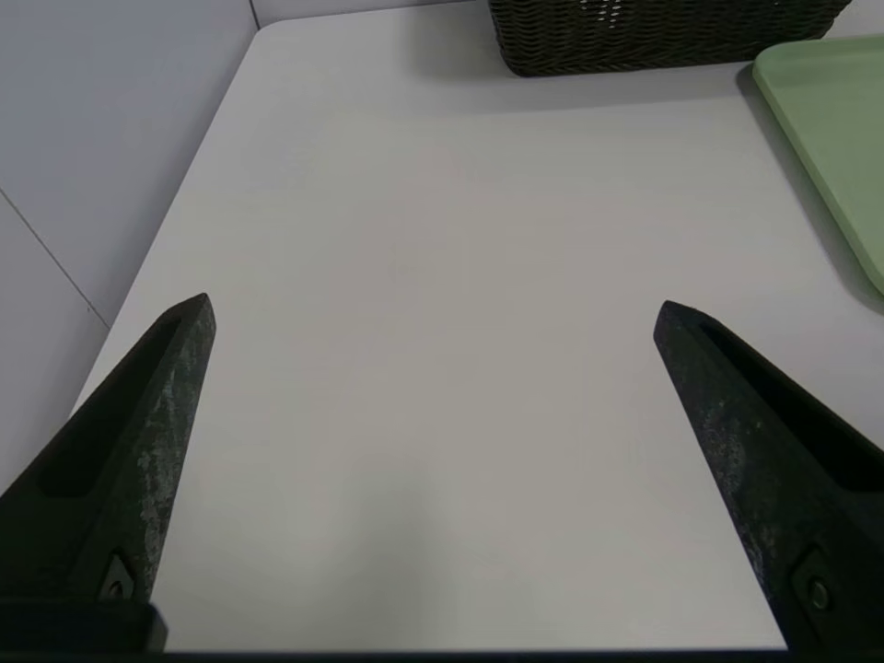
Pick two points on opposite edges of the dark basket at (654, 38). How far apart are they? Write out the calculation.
Actual size ≈ 23.0 cm
Edge pixels: (496, 38), (812, 38)
Size in pixels = 812 − 496 = 316 px
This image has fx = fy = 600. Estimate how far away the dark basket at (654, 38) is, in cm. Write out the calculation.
Depth = focal length × actual size / size in pixels = 600 × 23.0 / 316 = 43.7 cm
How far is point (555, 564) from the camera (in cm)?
23.8
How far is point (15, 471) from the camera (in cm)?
30.5
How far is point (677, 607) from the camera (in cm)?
22.2
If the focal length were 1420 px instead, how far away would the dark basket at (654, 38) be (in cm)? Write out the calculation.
Depth = focal length × actual size / size in pixels = 1420 × 23.0 / 316 = 103.4 cm
